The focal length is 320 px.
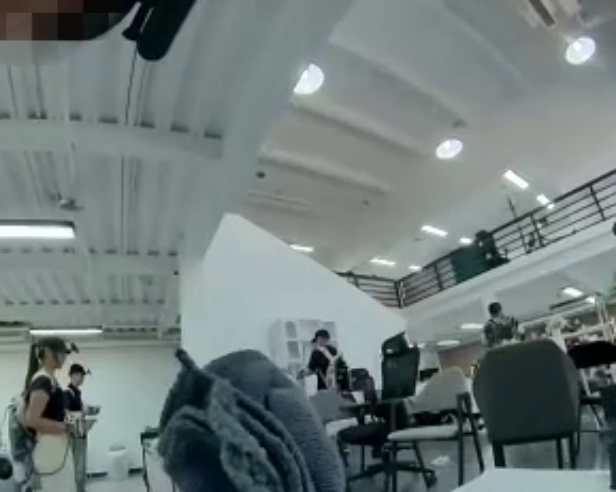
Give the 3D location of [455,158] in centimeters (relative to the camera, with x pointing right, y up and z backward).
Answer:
(321.9, 206.6, -707.4)

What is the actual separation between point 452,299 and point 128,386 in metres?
6.691

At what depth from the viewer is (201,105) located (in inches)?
84.85

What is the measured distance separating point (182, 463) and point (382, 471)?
2.406 m

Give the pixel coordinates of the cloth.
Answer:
[265,454]

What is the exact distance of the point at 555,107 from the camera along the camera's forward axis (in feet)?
16.987

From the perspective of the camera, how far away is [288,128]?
6.616 m

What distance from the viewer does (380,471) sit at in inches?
74.15

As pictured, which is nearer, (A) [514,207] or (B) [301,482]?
(B) [301,482]

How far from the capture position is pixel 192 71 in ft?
6.333

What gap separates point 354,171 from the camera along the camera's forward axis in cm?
798.6

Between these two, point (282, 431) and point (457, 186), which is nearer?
point (282, 431)

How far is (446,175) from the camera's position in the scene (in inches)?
287.09

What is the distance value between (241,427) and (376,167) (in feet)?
27.219

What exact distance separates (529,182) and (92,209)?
22.970 feet

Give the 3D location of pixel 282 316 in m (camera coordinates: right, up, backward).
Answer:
(-0.356, -0.950, -4.352)

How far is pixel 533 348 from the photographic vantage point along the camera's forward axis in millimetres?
1060

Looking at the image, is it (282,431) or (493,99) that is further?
(493,99)
